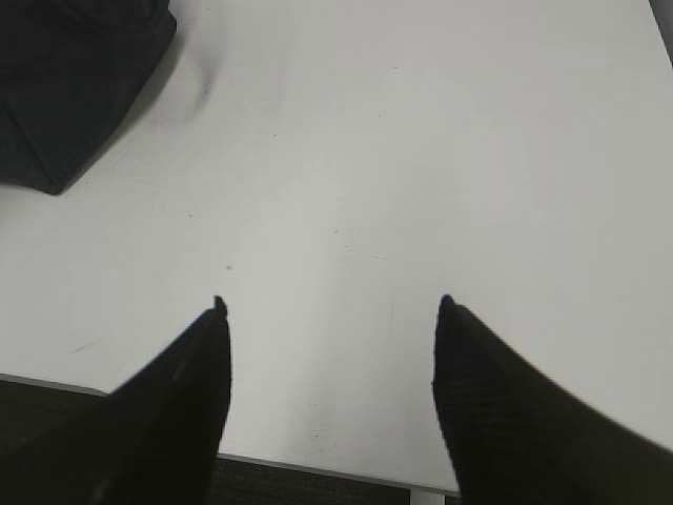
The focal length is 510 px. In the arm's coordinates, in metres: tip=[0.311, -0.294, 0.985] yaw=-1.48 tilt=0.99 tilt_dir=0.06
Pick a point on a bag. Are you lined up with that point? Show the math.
Bag: at (74, 85)
Spot straight below the gripper: (309, 477)
Gap right in the picture: about -0.181 m
Gap up in the picture: about 0.261 m
Picture right, in the arm's axes = (cos(yaw), sin(yaw)) = (cos(-1.48), sin(-1.48)) = (0.091, -0.996)
Picture up, in the arm's axes = (-sin(yaw), cos(yaw)) = (0.996, 0.091)
Move = gap right * picture right + gap up * picture up = -0.181 * (0.091, -0.996) + 0.261 * (0.996, 0.091) = (0.243, 0.204) m
Target = tip + move = (0.311, -0.294) + (0.243, 0.204) = (0.554, -0.090) m
Length of the move = sqrt(0.243^2 + 0.204^2) = 0.317 m
Lined up (within 0.02 m)? 0.317 >= 0.02, so no
